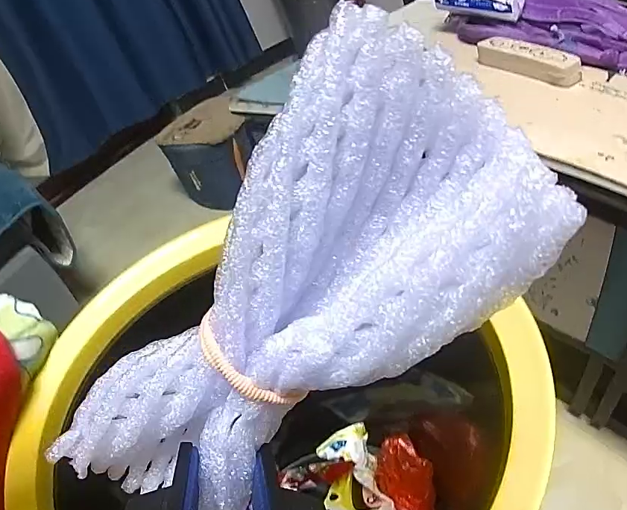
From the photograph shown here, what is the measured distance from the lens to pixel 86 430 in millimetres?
106

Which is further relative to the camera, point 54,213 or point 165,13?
point 165,13

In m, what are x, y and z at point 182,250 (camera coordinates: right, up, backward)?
(-0.083, 0.004, -0.285)

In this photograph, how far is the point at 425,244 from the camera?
82mm

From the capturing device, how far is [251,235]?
96mm

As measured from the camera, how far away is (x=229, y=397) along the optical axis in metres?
0.101

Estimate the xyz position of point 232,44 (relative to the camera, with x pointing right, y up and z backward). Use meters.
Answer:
(-0.335, 1.021, -2.007)

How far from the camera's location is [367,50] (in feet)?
0.266

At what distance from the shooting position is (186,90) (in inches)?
77.96

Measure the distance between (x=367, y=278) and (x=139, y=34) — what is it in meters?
2.027

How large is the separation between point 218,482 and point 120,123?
1.988 m

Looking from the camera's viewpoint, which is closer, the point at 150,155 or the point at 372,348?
the point at 372,348

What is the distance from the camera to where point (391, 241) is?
0.283ft

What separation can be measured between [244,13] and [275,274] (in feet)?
7.406

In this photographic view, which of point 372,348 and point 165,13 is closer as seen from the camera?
point 372,348

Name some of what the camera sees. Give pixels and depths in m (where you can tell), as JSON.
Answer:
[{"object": "yellow bin", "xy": [522, 333], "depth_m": 0.178}, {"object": "foam net", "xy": [377, 214]}]

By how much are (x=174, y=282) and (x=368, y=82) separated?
23.1 centimetres

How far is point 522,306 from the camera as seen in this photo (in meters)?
0.187
